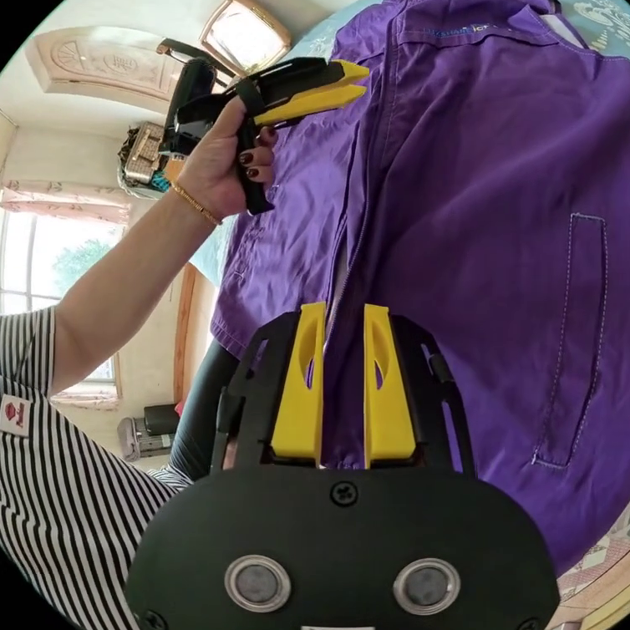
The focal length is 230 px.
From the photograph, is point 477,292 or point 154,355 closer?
point 477,292

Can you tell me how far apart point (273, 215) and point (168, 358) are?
3.288 meters

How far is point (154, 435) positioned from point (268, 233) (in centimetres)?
356.0

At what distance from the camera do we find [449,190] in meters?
0.155

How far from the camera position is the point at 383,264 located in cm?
19.5

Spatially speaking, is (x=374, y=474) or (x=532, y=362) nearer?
(x=374, y=474)

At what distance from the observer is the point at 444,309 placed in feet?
0.518

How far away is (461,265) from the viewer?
5.90 inches

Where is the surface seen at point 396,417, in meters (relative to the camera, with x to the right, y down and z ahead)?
(0.025, 0.032, 0.066)

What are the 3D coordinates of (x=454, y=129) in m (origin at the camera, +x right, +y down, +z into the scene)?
(0.118, -0.167, 0.145)

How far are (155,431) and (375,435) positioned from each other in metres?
3.687

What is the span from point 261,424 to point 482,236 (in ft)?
0.594

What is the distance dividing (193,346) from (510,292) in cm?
312.1

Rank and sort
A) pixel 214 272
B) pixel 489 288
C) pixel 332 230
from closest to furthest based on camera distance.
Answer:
pixel 489 288 < pixel 332 230 < pixel 214 272

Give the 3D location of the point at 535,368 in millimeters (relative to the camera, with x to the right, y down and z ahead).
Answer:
(139, 35, 105)

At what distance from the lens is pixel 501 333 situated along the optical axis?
0.126m

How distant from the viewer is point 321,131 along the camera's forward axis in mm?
291

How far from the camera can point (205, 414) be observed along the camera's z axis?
331mm

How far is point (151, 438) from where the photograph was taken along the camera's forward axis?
252.8 centimetres

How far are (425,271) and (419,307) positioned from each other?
0.030 m

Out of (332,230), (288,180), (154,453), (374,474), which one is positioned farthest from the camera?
(154,453)

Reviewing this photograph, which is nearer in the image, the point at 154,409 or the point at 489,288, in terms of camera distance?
the point at 489,288

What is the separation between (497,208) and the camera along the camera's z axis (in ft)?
0.421
